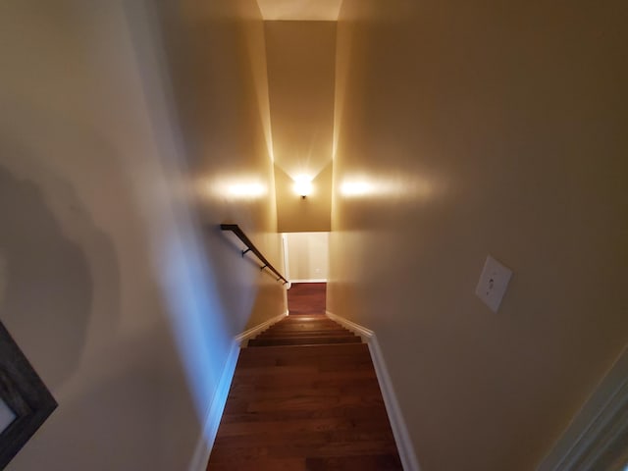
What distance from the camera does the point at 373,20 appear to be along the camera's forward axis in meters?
1.51

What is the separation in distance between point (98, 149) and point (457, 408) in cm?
122

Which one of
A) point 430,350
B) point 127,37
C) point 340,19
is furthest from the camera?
point 340,19

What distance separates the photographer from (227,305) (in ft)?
5.22

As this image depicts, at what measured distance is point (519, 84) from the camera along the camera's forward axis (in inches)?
19.1

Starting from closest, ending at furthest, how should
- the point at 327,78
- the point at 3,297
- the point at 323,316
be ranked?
the point at 3,297, the point at 327,78, the point at 323,316

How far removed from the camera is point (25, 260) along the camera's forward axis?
1.44 feet

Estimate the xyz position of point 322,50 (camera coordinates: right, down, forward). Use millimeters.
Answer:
(106, -2353, 3148)

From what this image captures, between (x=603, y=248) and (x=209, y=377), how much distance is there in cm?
152

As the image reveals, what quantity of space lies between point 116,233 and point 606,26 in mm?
1014

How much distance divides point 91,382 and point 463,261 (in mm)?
978

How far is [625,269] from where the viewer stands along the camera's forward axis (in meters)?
0.34

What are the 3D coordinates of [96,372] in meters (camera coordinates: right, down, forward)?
(-0.51, 0.32, 0.58)

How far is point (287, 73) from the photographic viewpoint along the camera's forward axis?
10.7 feet

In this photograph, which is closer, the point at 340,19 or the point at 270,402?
the point at 270,402

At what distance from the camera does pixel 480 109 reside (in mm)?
605

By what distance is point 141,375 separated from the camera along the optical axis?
747 mm

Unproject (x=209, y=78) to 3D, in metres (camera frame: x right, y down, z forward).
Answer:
(-0.57, -0.85, 1.34)

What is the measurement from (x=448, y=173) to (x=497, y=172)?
202 millimetres

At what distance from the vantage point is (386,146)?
1367 mm

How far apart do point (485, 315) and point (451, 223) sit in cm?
27

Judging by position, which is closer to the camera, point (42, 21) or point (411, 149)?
point (42, 21)

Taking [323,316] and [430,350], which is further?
[323,316]
